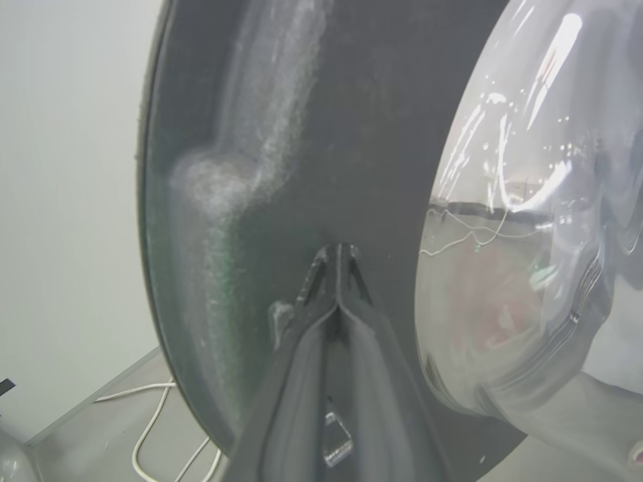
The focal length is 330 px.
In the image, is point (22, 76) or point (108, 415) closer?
point (22, 76)

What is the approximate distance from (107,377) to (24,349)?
0.645 ft

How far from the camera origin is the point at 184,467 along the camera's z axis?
0.61m

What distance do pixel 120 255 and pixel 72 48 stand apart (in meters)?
0.36

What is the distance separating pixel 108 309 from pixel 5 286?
18.3cm

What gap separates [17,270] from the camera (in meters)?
0.55

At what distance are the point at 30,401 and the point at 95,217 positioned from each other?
14.48 inches

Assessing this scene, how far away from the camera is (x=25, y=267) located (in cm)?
55.8

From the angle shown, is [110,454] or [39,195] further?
[110,454]

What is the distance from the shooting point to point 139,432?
2.309 ft

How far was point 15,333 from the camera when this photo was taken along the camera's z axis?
580 millimetres

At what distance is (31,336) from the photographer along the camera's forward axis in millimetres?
601

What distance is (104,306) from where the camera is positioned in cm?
69.1

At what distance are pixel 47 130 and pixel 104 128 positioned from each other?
84mm

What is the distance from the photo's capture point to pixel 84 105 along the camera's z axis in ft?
1.78

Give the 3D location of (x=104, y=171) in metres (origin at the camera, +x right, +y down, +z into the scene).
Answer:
(-0.376, -0.122, 0.596)

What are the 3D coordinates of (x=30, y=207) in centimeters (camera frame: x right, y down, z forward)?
(-45.0, -5.3, 53.2)

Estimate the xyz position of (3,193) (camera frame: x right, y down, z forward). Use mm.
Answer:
(-466, -70, 501)

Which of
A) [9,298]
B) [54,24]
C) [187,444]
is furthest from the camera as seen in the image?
[187,444]

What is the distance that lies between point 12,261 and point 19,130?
0.20 metres

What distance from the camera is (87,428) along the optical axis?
744mm

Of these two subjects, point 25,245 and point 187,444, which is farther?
point 187,444

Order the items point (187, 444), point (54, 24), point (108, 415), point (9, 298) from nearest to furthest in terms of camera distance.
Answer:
point (54, 24) → point (9, 298) → point (187, 444) → point (108, 415)
